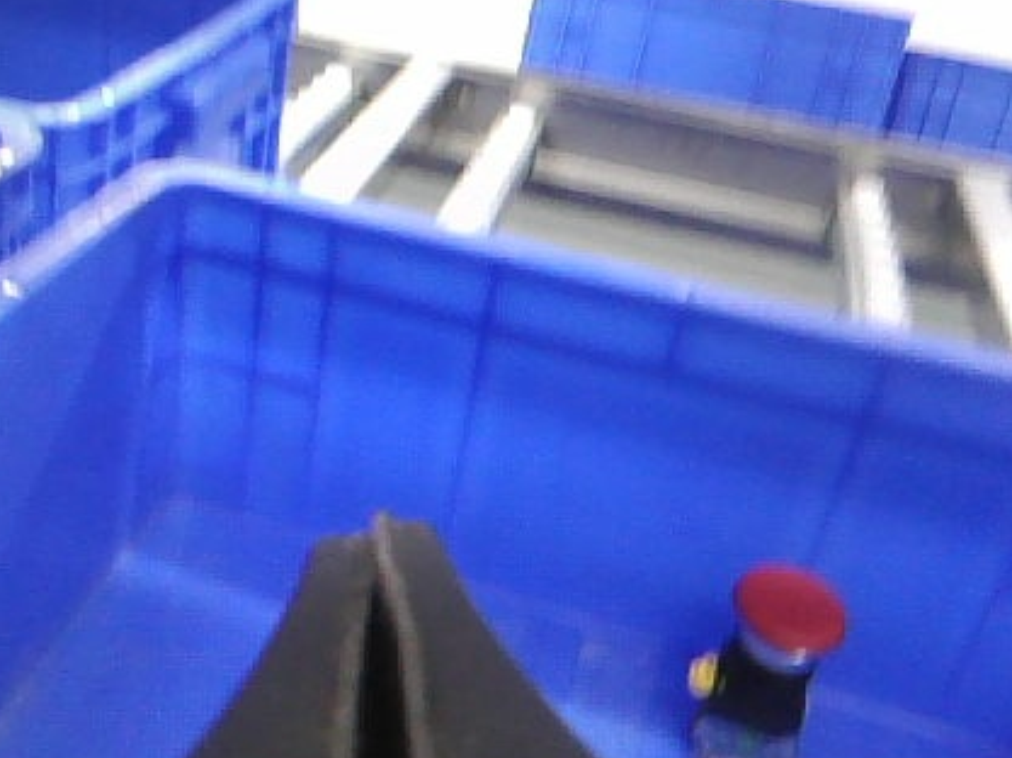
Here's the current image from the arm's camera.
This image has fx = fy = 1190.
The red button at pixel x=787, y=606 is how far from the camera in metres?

~0.398 m

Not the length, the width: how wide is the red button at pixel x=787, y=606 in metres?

~0.035 m

